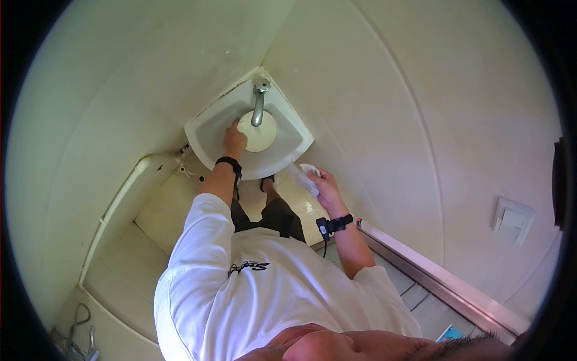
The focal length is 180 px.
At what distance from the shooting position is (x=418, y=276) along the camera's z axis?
826 millimetres

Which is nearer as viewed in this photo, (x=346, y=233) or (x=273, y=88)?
(x=346, y=233)

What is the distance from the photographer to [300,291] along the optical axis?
258 mm

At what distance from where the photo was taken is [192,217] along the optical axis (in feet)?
0.994

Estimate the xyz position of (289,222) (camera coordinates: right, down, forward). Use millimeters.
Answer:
(13, 125, 586)

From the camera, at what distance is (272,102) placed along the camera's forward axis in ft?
1.823

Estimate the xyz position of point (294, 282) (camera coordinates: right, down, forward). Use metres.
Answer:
(0.015, 0.164, 0.276)

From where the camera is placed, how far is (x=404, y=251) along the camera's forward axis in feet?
3.508

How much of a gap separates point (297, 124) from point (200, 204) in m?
0.423

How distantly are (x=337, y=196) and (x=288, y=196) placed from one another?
86.4cm

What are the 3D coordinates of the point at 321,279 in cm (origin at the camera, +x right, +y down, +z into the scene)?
(6.6, 17.5, 30.1)

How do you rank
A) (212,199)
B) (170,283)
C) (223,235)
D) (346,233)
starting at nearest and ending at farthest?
(170,283), (223,235), (212,199), (346,233)

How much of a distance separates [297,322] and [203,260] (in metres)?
0.156

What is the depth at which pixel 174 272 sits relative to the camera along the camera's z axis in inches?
7.71

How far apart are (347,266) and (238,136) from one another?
503mm

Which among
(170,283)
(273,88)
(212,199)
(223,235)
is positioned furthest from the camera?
(273,88)

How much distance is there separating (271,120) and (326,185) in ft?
0.990

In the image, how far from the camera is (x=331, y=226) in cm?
50.2

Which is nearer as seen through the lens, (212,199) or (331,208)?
(212,199)

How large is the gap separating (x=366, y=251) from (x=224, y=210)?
36.9 centimetres

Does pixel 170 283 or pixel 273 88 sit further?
pixel 273 88

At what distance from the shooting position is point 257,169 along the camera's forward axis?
0.622 metres

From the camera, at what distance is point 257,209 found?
1.316 m
